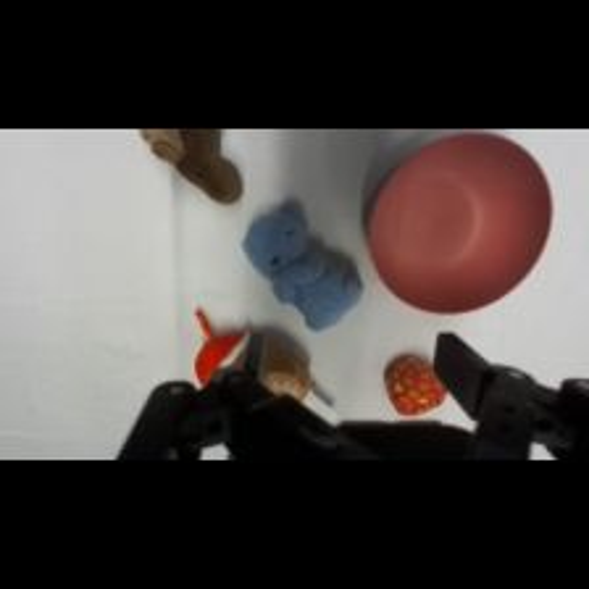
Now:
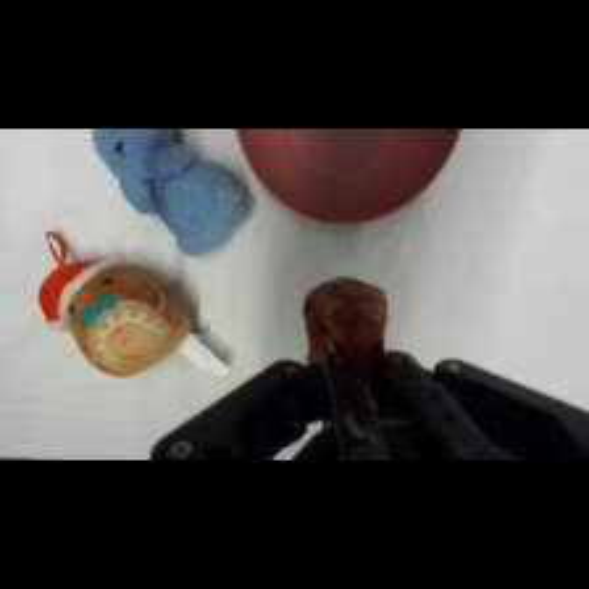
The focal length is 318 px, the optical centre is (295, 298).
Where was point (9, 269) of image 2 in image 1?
[158, 337]
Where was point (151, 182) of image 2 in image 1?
[298, 286]
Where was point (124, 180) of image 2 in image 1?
[280, 285]
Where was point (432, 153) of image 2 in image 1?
[517, 256]
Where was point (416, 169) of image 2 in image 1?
[502, 266]
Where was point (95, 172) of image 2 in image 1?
[235, 263]
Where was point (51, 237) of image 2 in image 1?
[199, 315]
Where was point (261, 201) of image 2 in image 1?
[366, 282]
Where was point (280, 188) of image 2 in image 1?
[394, 283]
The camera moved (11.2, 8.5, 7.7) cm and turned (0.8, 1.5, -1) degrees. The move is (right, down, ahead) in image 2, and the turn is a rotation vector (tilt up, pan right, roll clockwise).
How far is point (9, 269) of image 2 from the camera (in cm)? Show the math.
Same point in image 1: (158, 337)
Lens distortion: small
Corrected for the turn = (158, 337) rotated by (-0.8, -1.5, 1) degrees = (147, 339)
Disparity in x = 147 - 9 = 138 px
Pixels from centre = 147 - 295 = -148 px
Depth = (focal length × move right - pixels from centre × move ahead) / disparity = (318 × 11.2 - (-148) × 7.7) / 138 = (3561.6 - (-1139.6)) / 138 = 4701.2 / 138 = 34.1 cm
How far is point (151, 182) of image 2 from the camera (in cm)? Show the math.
Same point in image 1: (298, 286)
Lens distortion: small
Corrected for the turn = (298, 286) rotated by (-0.8, -1.5, 1) degrees = (290, 290)
Disparity in x = 290 - 151 = 139 px
Pixels from centre = 290 - 295 = -5 px
Depth = (focal length × move right - pixels from centre × move ahead) / disparity = (318 × 11.2 - (-5) × 7.7) / 139 = (3561.6 - (-38.5)) / 139 = 3600.1 / 139 = 25.9 cm
